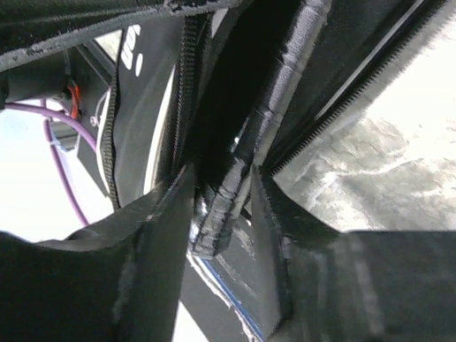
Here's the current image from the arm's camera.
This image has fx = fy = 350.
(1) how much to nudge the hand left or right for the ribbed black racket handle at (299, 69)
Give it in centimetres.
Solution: Approximately 2.9 cm right.
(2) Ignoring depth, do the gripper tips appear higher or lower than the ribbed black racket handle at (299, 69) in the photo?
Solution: The gripper tips are lower in the photo.
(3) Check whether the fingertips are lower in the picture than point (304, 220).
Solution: No.
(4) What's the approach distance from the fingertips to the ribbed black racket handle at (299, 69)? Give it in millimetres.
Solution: 16 mm ahead.
